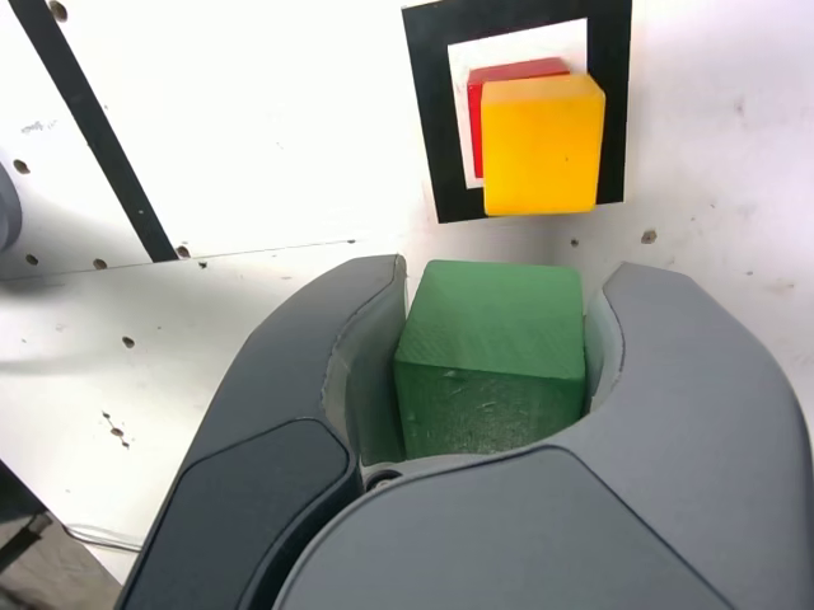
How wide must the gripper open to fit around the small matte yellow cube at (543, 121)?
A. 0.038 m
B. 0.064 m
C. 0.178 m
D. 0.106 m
A
